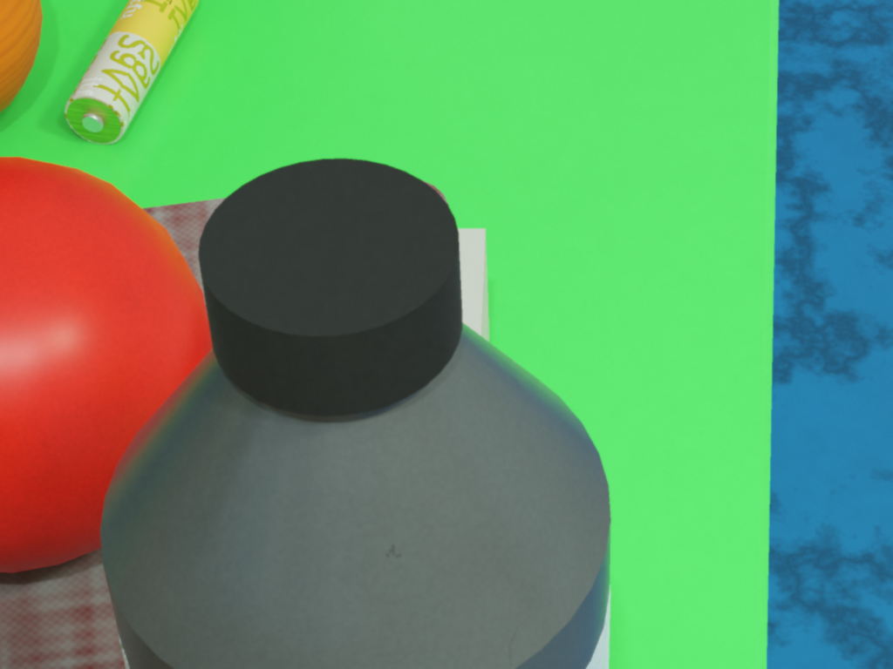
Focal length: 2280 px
Input: Please determine whether the spot at (545, 460) is closer to the camera than the battery at (126, 68). Yes or no?
Output: Yes
Input: what is distance of the spot at (197, 645) to the camera
[centimeters] No need to be exact.
Output: 28cm
Input: Where along the depth axis is the spot at (25, 519), counting from the camera, in centimeters? No need to be exact.
Output: 39cm
